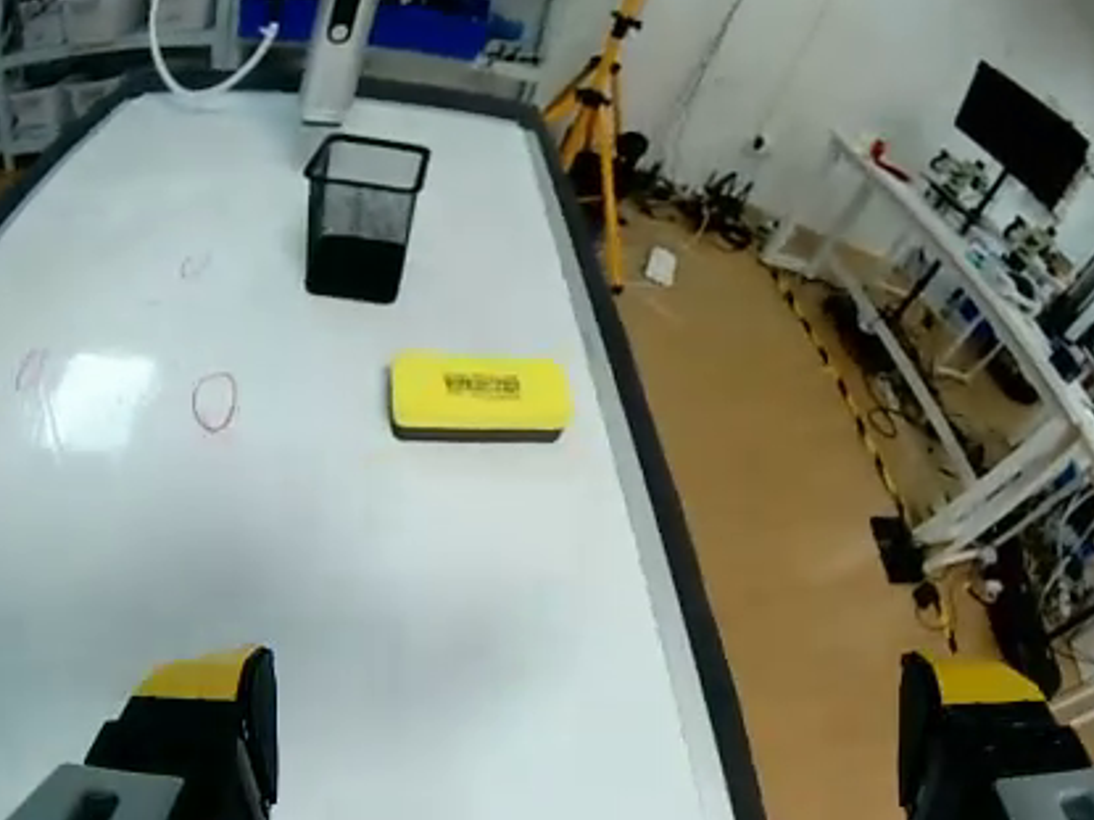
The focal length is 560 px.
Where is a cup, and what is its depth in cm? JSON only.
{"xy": [365, 217], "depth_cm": 32.3}
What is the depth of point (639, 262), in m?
2.102
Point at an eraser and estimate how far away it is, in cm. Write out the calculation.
Location: (481, 396)
Endpoints: (391, 395), (570, 395)
Apparent size = 570 - 391 = 179 px
True size: about 11.0 cm
Depth = focal length * true size / apparent size = 560 * 11.0 / 179 = 34.4 cm
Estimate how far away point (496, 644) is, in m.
0.259
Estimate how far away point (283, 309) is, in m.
0.344
